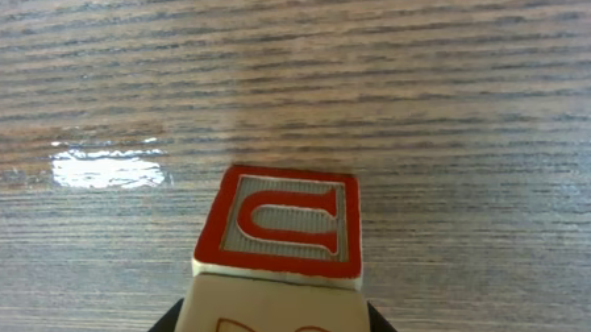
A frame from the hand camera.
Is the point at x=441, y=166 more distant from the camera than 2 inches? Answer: yep
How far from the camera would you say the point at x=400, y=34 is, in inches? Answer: ~3.1 inches
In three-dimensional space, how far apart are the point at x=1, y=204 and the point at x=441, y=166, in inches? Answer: ~4.4 inches
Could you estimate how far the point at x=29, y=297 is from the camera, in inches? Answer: ~5.3 inches
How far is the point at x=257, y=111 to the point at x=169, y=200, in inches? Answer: ~1.4 inches
